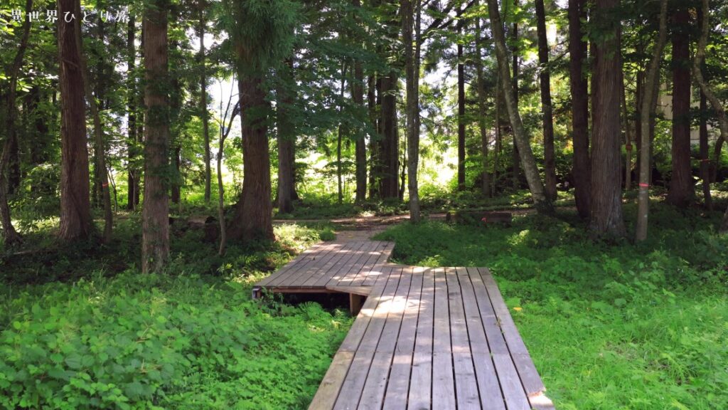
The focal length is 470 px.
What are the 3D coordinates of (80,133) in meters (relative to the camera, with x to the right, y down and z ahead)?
(-6.87, -1.73, 11.35)

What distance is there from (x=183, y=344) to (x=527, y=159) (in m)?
9.77

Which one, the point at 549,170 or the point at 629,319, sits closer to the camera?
the point at 629,319

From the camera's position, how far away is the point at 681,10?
37.3 ft

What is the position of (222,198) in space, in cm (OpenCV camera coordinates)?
(-284, -14, 938)

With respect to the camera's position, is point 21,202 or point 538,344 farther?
point 21,202

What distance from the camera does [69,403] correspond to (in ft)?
9.13

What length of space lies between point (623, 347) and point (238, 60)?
7.36m

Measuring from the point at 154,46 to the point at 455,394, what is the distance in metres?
7.56

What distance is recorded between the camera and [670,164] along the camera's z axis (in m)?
21.6

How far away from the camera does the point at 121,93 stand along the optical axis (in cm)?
1538

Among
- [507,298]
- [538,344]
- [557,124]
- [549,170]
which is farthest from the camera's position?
[557,124]

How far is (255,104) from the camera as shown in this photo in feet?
33.7

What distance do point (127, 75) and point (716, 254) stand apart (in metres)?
14.9

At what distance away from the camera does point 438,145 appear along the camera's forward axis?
1077 inches

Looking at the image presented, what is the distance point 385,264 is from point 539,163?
62.7 ft

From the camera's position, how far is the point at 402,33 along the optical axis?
13.1 metres

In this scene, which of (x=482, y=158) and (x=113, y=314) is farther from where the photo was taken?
(x=482, y=158)

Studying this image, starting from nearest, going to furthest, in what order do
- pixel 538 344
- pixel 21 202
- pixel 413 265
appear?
pixel 538 344
pixel 413 265
pixel 21 202

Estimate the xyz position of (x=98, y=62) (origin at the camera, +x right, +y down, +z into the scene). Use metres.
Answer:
(-7.75, -4.16, 13.66)

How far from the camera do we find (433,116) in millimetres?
24922

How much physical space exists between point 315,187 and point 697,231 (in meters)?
23.3

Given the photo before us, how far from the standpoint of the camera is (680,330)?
15.6 feet
